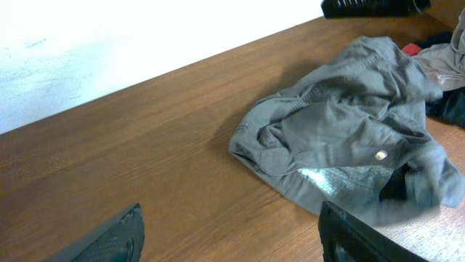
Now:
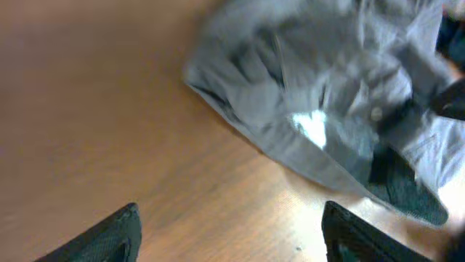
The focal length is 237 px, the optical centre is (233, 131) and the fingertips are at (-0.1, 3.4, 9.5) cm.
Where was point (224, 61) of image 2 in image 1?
[250, 137]
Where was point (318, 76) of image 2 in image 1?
[310, 144]
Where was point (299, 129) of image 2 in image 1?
[307, 178]
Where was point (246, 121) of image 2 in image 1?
[268, 173]
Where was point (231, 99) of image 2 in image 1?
[257, 160]
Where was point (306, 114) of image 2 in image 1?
[314, 169]
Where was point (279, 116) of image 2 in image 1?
[292, 170]
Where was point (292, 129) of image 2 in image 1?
[300, 177]
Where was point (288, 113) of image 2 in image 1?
[297, 168]
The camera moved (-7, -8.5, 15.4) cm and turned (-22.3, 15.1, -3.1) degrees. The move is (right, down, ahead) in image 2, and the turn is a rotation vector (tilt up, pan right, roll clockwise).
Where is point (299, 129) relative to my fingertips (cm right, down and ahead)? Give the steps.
Match in image 1: (307, 178)
Lens distortion: small
Corrected for the turn = (307, 178) rotated by (22.3, -15.1, 3.1) degrees = (241, 86)
Disparity in x = 241 - 299 = -58 px
Pixels from centre = 241 - 233 = 8 px
Depth = (focal length * move right - pixels from centre * move ahead) / disparity = (237 * (-7) - 8 * 15.4) / (-58) = (-1659 - 123.2) / (-58) = -1782.2 / (-58) = 30.7 cm
Right of the camera = (x - centre x) * depth / focal length = (299 - 233) * 30.7 / 237 = 8.5 cm
Down from the camera = (y - centre y) * depth / focal length = (129 - 131) * 30.7 / 237 = -0.3 cm
From the fingertips = (right, down, depth) - fingertips = (8.5, -0.3, 30.7) - (-0.1, 3.4, 9.5) = (8.6, -3.7, 21.2) cm
If I closed now, would that point be between the fingertips? no
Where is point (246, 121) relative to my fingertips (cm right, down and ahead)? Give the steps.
Match in image 1: (268, 173)
Lens distortion: small
Corrected for the turn = (268, 173) rotated by (22.3, -15.1, 3.1) degrees = (205, 79)
Disparity in y = 79 - 121 = -42 px
Pixels from centre = 79 - 131 = -52 px
Depth = (focal length * move down - pixels from centre * move ahead) / disparity = (237 * (-8.5) - (-52) * 15.4) / (-42) = (-2014.5 - (-800.8)) / (-42) = -1213.7 / (-42) = 28.9 cm
Right of the camera = (x - centre x) * depth / focal length = (246 - 233) * 28.9 / 237 = 1.6 cm
Down from the camera = (y - centre y) * depth / focal length = (121 - 131) * 28.9 / 237 = -1.2 cm
From the fingertips = (right, down, depth) - fingertips = (1.6, -1.2, 28.9) - (-0.1, 3.4, 9.5) = (1.7, -4.6, 19.4) cm
If I closed now, would that point be between the fingertips? no
